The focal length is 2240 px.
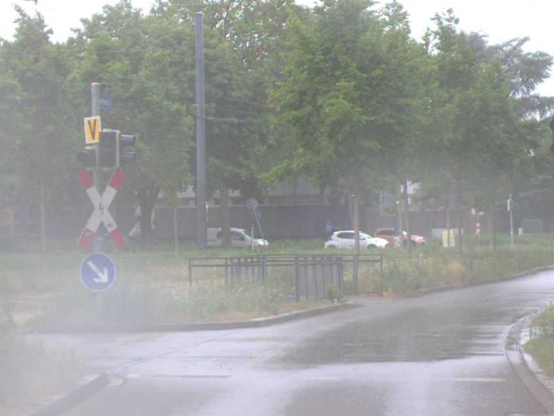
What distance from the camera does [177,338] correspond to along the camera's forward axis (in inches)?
1370

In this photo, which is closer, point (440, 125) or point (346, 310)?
point (346, 310)

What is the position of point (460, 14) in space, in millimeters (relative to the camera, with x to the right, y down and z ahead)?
(5484, -5757, 67013)

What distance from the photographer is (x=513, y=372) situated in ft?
81.1

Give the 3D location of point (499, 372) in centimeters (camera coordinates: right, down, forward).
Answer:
(246, 181, 2473)

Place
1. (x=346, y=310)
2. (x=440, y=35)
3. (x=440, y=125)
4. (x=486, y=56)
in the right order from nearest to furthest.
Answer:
(x=346, y=310) → (x=440, y=125) → (x=440, y=35) → (x=486, y=56)

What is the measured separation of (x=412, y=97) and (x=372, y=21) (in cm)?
206

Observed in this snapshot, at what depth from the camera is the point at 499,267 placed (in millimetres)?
61137

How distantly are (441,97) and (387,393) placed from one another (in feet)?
109

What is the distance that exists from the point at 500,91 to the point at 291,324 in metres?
30.4

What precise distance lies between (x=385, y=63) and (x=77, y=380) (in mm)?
33412

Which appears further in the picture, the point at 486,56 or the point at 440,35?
the point at 486,56

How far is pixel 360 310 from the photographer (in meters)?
42.6

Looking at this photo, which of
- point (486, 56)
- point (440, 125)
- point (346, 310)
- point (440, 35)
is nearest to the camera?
point (346, 310)

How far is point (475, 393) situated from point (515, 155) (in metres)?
46.0

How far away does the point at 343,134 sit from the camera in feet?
174

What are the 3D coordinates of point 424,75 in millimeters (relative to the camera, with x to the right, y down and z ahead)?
(3501, -3122, 53186)

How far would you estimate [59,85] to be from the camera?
61.2 meters

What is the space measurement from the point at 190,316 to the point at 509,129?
1517 inches

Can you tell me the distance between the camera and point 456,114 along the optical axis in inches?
2334

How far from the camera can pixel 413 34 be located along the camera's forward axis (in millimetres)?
53805

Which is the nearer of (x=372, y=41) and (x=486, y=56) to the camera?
(x=372, y=41)

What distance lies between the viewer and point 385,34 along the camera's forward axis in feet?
175
